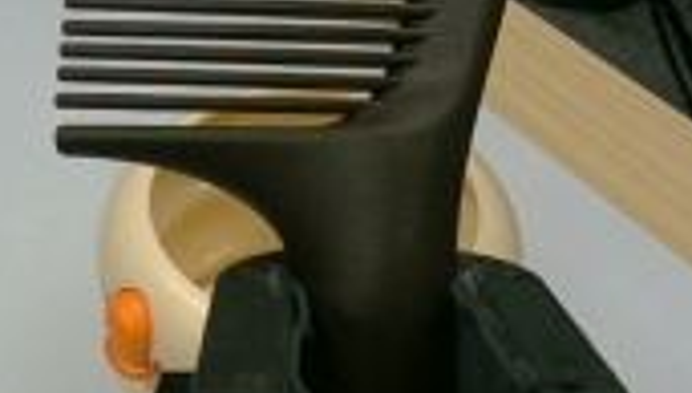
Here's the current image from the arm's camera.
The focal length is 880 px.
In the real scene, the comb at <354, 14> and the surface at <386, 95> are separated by 10 mm, point to point.
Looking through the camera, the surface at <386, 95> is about 99 mm away.
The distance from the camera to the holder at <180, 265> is 201 mm.
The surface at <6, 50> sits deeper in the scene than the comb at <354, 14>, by 298 mm.
